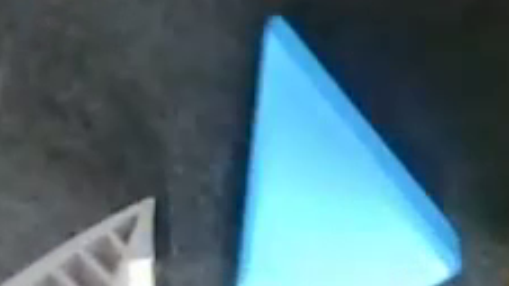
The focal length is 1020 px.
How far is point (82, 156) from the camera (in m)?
0.12
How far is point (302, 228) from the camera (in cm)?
11.3
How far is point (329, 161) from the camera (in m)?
0.11
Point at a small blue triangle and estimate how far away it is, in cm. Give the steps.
Pixel: (318, 212)
Edges: (242, 208), (453, 229)
Size in pixels = sqrt((453 - 242)**2 + (229 - 208)**2) = 212 px
True size ~ 2.4 cm
Depth = focal length * true size / size in pixels = 1020 * 2.4 / 212 = 11.5 cm
